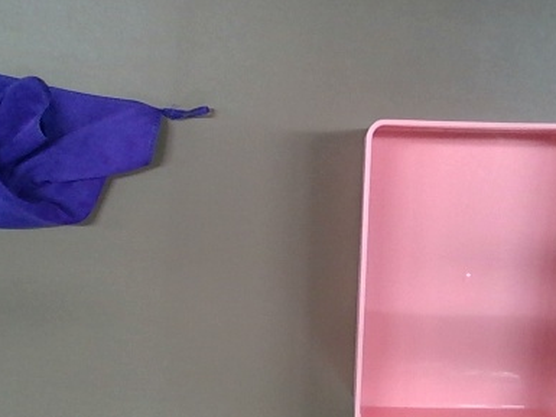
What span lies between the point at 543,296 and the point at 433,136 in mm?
207

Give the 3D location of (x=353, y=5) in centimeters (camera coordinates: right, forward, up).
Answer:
(7.1, 53.6, 19.3)

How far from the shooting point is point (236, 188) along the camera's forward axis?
57.0 cm

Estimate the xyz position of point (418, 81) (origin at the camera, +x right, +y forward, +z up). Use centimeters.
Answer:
(13.6, 54.5, 12.3)

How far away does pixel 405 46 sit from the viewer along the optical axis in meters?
0.540

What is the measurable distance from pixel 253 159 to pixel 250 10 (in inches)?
5.57

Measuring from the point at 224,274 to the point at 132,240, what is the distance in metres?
0.103

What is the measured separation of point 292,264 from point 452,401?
9.19 inches

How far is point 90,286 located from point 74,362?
0.091 meters

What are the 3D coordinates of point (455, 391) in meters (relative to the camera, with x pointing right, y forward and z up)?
(0.193, 0.594, -0.200)

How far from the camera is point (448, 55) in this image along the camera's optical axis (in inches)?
21.25

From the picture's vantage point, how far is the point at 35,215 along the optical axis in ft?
1.788

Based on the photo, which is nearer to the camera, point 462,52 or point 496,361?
point 462,52

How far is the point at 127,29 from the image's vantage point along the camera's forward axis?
54.9cm

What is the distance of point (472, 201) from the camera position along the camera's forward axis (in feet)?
1.838

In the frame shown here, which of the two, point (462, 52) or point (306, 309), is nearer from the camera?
point (462, 52)

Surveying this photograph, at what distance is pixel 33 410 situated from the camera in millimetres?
621

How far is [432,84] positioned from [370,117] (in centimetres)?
6.7

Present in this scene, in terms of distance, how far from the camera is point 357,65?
0.545 m

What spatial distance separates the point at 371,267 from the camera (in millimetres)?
575

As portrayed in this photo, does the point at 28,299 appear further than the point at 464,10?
Yes
